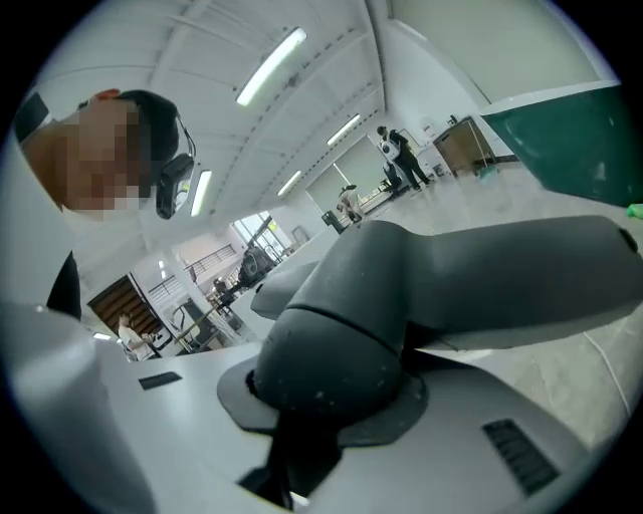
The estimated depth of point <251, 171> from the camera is 3389 mm.
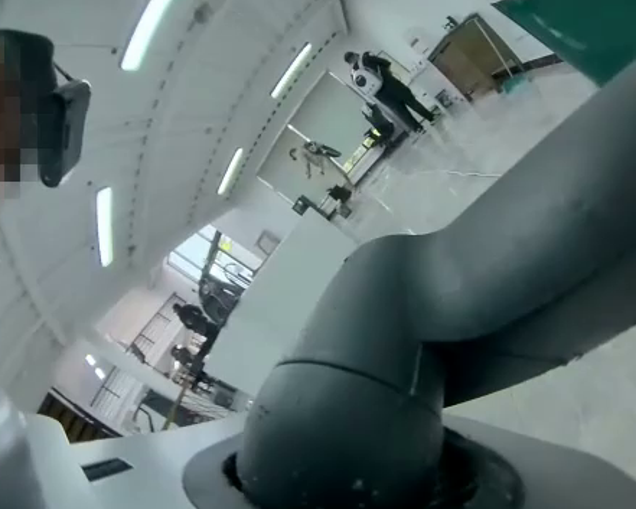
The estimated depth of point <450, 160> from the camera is 1455 mm.
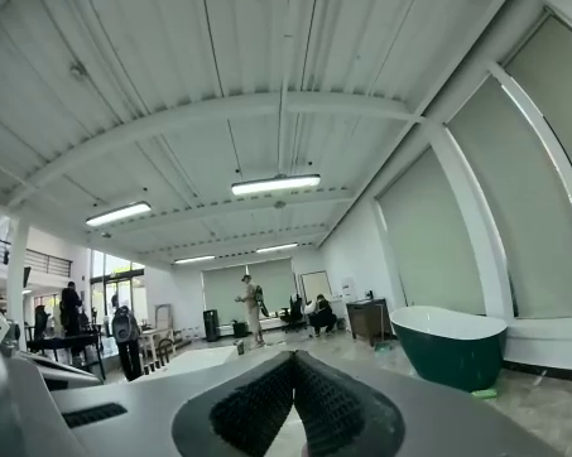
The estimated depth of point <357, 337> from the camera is 3368 mm.
